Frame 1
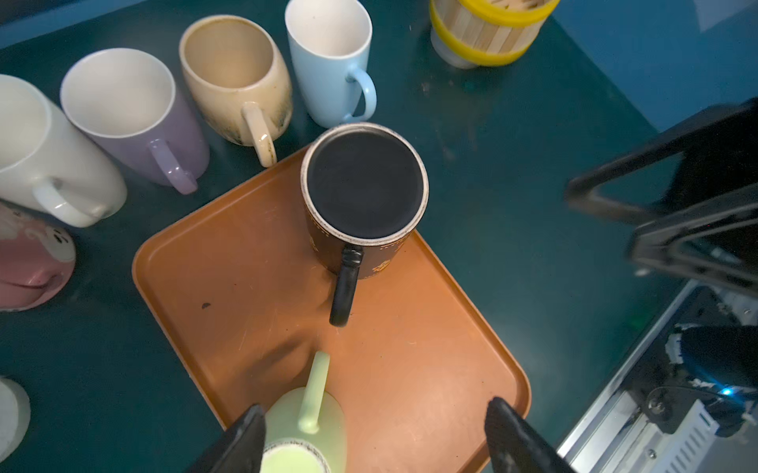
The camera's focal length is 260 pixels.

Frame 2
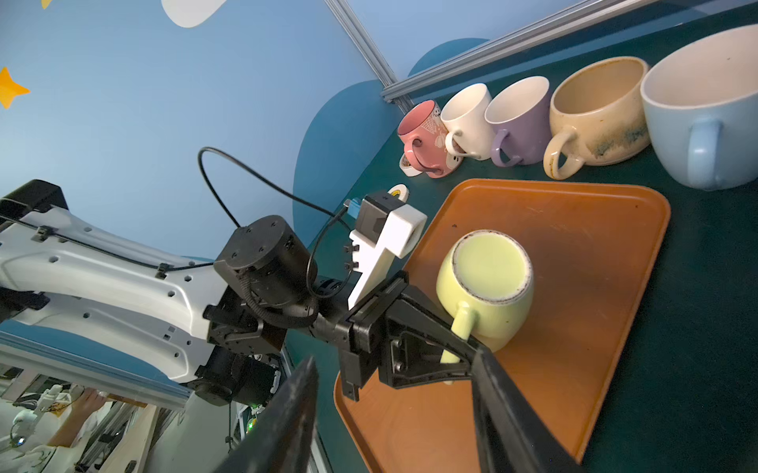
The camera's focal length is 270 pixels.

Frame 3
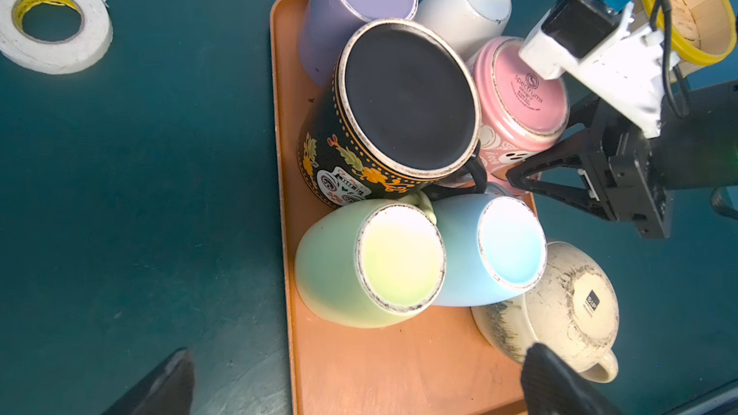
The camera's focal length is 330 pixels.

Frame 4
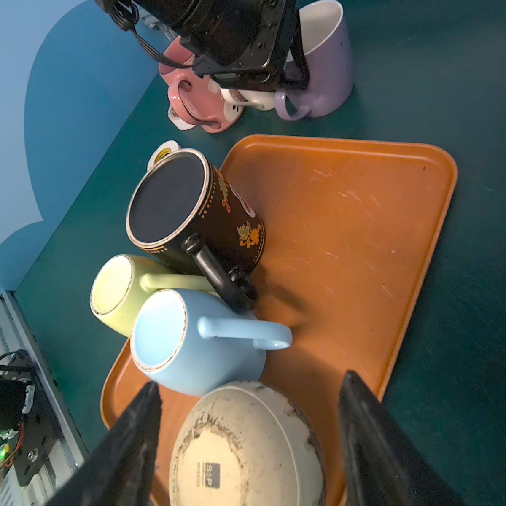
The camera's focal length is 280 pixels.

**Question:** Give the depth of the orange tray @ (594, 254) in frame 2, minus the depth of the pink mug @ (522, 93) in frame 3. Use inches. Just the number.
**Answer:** 1.6

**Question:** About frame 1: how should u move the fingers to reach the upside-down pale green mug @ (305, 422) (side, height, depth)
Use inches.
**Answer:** left by 1.8; down by 3.4; forward by 2.0

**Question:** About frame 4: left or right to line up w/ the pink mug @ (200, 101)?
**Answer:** left

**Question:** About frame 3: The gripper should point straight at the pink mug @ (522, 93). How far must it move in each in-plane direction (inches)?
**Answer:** right by 4.7; up by 1.0

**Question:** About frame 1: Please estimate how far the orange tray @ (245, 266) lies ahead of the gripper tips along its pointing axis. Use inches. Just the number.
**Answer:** 7.4

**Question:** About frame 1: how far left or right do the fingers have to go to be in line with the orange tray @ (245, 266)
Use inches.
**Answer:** left by 5.4

